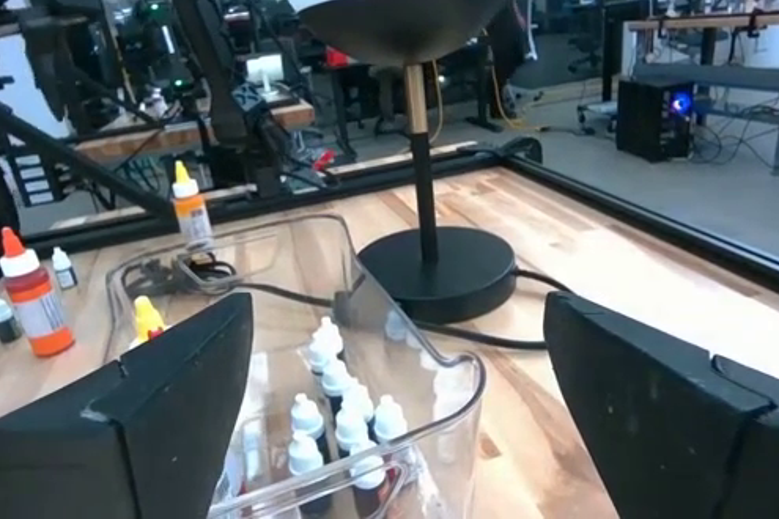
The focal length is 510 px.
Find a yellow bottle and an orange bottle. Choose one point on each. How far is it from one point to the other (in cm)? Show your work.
Yellow bottle: pixel (188, 202), depth ≈ 59.5 cm
Orange bottle: pixel (27, 277), depth ≈ 43.8 cm
Gap across the image ≈ 11.4 cm
Depth gap = 59.5 - 43.8 = 15.7 cm
Total distance = sqrt(gap across the image^2 + depth gap^2) = sqrt(11.4^2 + 15.7^2) = 19.4 cm
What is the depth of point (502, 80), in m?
3.903
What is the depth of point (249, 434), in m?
0.330
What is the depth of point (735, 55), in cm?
327.8
